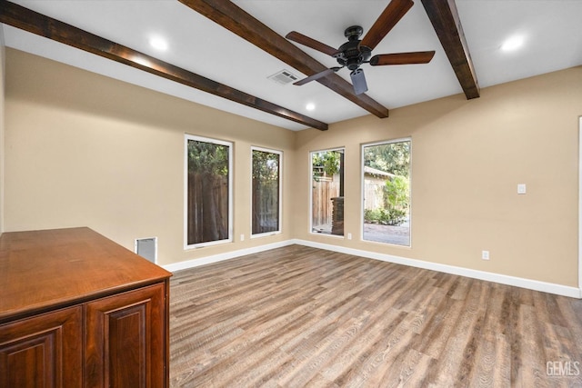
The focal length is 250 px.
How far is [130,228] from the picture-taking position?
10.7 ft

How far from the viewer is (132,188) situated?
3287mm

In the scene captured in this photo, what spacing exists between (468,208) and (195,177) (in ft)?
13.7

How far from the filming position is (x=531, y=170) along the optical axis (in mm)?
3082

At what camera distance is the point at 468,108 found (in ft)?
11.5

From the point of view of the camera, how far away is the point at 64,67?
9.14 ft

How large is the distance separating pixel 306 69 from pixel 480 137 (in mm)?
2658

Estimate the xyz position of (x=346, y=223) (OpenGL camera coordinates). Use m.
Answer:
(1.10, -0.58, -4.91)

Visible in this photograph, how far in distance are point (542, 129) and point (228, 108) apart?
4.38m

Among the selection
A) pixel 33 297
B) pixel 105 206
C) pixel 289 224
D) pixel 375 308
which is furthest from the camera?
pixel 289 224

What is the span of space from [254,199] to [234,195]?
0.56 m

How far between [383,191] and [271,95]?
258 cm

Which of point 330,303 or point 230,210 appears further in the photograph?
point 230,210

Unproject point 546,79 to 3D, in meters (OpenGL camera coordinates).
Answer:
(3.12, 1.40, -2.99)

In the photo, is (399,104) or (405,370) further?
(399,104)

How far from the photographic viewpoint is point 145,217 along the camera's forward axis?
3.41 meters

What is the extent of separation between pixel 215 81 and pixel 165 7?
4.18 feet

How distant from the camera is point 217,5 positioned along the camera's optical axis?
1.83 m

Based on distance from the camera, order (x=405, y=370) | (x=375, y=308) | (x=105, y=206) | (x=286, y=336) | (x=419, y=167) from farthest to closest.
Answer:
(x=419, y=167)
(x=105, y=206)
(x=375, y=308)
(x=286, y=336)
(x=405, y=370)

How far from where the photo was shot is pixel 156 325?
111 centimetres

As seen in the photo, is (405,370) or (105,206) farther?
(105,206)

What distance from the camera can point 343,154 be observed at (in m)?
5.04

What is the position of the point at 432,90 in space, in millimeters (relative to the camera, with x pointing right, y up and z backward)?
(2023, 1483, -3512)
